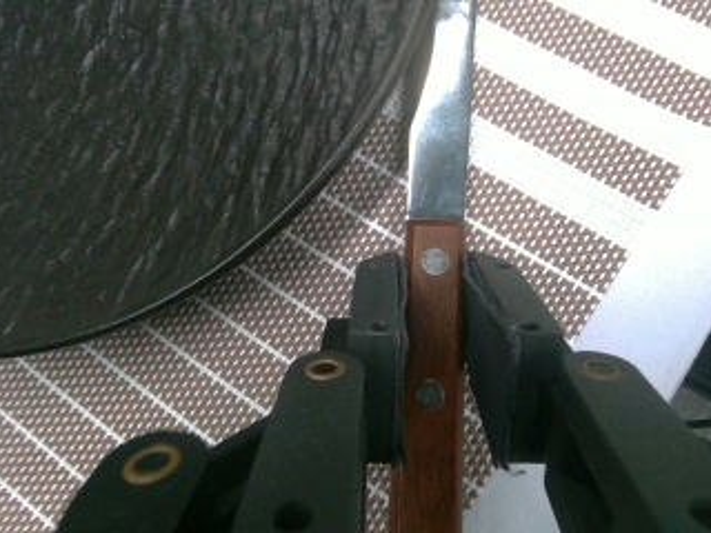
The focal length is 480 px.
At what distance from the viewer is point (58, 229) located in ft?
0.366

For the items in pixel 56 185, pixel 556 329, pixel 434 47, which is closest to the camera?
pixel 556 329

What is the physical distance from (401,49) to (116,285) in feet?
0.248

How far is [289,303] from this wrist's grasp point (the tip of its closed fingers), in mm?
32

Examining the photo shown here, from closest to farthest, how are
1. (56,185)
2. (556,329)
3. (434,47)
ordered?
(556,329) < (434,47) < (56,185)

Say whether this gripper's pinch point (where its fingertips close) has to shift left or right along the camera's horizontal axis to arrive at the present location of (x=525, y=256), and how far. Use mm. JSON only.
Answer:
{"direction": "right", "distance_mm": 23}

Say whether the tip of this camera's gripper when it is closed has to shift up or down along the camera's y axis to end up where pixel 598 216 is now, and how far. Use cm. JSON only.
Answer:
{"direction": "up", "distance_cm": 1.8}

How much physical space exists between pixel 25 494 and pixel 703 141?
181 millimetres

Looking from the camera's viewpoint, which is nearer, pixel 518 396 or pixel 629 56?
pixel 518 396

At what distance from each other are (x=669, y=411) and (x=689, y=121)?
79 millimetres

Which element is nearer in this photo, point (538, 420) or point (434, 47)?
point (538, 420)

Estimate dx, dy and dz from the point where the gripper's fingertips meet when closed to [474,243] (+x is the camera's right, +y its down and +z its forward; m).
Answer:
(0.007, -0.011, -0.016)

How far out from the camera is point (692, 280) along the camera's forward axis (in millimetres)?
103

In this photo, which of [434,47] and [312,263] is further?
[312,263]

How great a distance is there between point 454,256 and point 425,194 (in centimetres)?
1.3

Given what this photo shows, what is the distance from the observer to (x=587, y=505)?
0.060m

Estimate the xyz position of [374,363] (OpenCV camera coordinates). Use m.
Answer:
(0.003, 0.015, 0.074)

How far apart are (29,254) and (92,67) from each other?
49 millimetres

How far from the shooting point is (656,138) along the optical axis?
0.107 meters

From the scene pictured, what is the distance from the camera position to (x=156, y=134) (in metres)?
0.114

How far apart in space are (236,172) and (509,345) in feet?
0.219

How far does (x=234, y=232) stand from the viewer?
0.098 meters

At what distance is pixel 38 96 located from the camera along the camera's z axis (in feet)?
0.403

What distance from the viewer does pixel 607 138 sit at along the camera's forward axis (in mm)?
108

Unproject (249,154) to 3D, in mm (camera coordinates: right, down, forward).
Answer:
(-22, -24, 104)

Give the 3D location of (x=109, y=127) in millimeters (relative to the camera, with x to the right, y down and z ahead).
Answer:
(-58, -33, 118)

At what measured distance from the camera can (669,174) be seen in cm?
10.6
